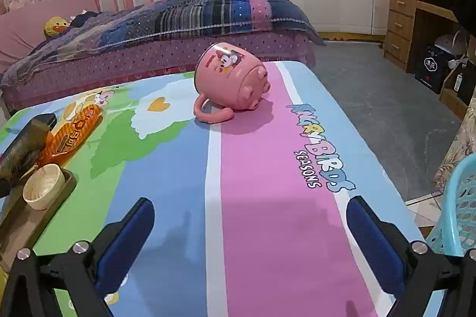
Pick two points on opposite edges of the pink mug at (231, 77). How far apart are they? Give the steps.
Actual span ≈ 9.1 cm
Endpoints: (231, 118), (232, 44)
Apparent span = √((232 - 231)² + (118 - 44)²) = 74 px
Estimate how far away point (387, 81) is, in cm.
146.8
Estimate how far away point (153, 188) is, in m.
0.203
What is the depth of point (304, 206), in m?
0.177
